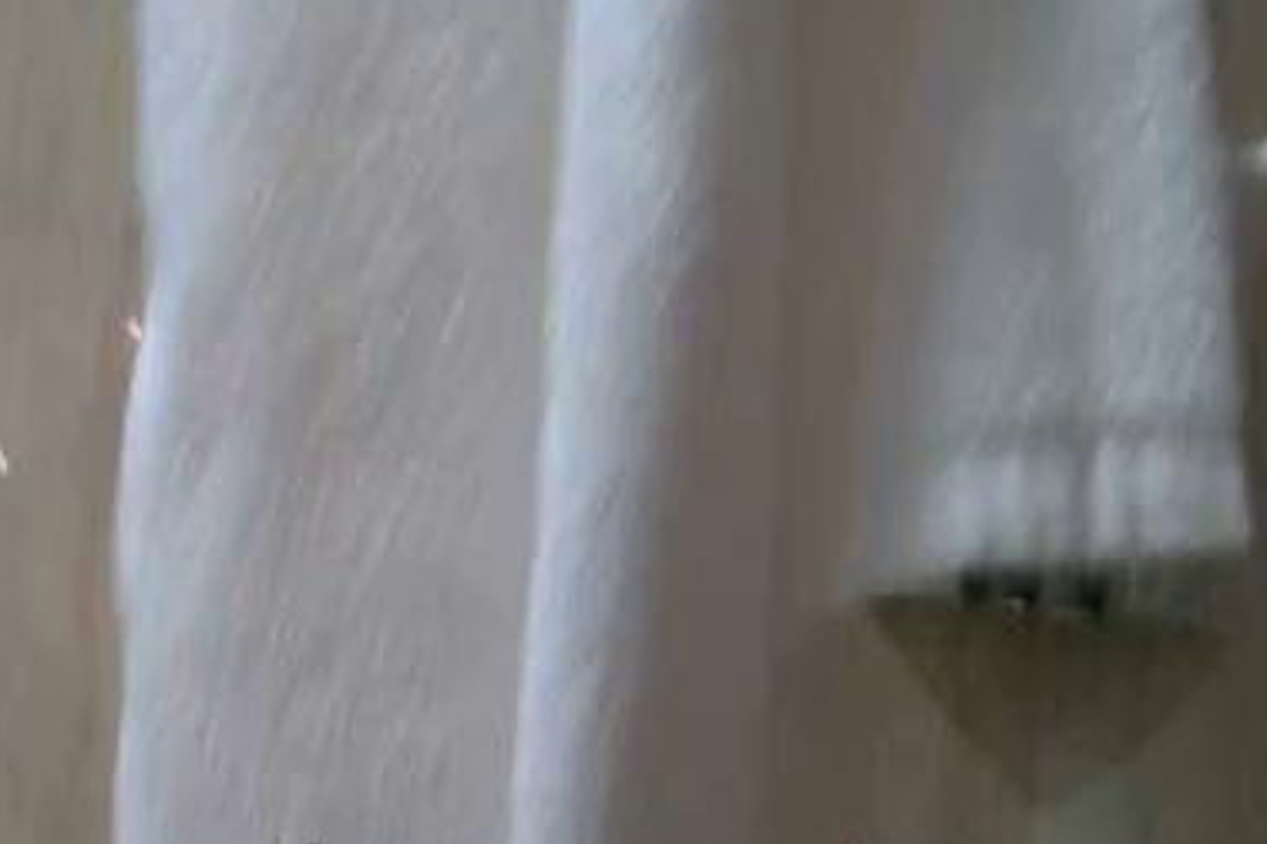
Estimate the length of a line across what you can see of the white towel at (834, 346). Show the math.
Real size: about 22.2 cm
Edges: (146, 346), (1228, 346)
Size in pixels = 1228 - 146 = 1082 px
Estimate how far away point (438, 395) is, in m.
0.223
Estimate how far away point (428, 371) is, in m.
0.223
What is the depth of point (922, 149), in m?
0.226
